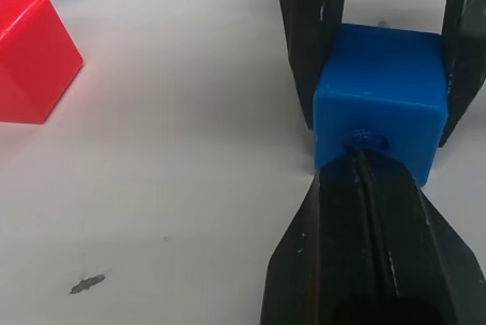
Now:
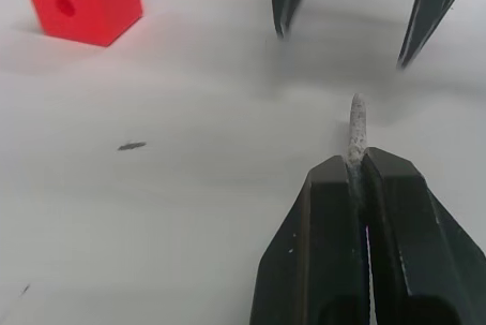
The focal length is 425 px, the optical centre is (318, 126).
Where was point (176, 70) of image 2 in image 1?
[134, 144]
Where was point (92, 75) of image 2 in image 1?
[28, 172]
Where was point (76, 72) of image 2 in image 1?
[7, 170]
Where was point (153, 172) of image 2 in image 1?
[121, 324]
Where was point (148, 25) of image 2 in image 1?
[94, 78]
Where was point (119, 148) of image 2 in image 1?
[71, 290]
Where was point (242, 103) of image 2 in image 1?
[225, 184]
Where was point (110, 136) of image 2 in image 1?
[59, 272]
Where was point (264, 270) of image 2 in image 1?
on the gripper
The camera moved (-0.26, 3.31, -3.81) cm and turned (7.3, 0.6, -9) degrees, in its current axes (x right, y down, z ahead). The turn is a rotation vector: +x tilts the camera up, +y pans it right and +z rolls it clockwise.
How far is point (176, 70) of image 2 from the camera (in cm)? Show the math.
Same point in image 1: (134, 144)
Lens distortion: small
Corrected for the turn = (134, 144) rotated by (-7.3, -0.6, 9) degrees = (122, 169)
Parallax in y = 169 - 70 = 99 px
Pixels from centre = 169 - 126 = 43 px
Depth = (focal length * move down - pixels from centre * move ahead) / parallax = (425 * 3.31 - 43 * (-3.81)) / 99 = (1406.75 - (-163.83)) / 99 = 1570.58 / 99 = 15.9 cm
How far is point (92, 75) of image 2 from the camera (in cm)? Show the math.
Same point in image 1: (28, 172)
Lens distortion: small
Corrected for the turn = (28, 172) rotated by (-7.3, -0.6, 9) degrees = (9, 180)
Parallax in y = 180 - 75 = 105 px
Pixels from centre = 180 - 126 = 54 px
Depth = (focal length * move down - pixels from centre * move ahead) / parallax = (425 * 3.31 - 54 * (-3.81)) / 105 = (1406.75 - (-205.74)) / 105 = 1612.49 / 105 = 15.4 cm
